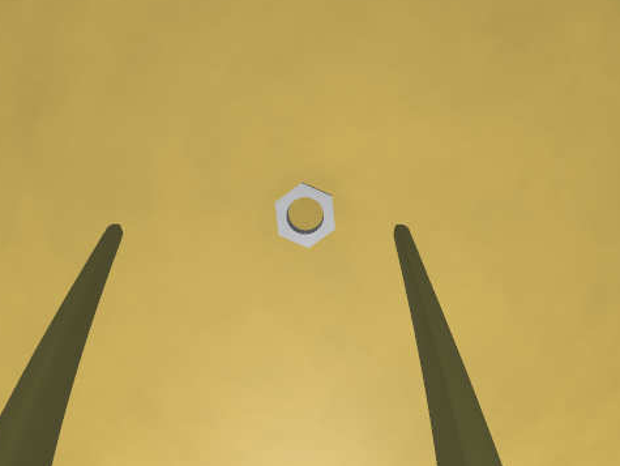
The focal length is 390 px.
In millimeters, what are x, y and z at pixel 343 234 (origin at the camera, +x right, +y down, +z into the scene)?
(12, 1, 143)

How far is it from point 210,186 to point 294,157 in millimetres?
33

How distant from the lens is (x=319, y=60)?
13.4 cm

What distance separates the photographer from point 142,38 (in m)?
0.13

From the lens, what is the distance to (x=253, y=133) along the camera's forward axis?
0.14m

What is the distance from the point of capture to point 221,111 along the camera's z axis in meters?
0.14

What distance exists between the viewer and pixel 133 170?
141 mm

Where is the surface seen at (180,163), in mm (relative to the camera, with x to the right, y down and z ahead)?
(-48, -25, 140)

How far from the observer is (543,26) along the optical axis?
0.13 m

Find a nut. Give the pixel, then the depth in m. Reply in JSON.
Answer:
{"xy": [304, 234], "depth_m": 0.133}

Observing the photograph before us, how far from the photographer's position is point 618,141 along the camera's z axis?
135 millimetres

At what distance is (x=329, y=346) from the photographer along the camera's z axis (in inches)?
5.91
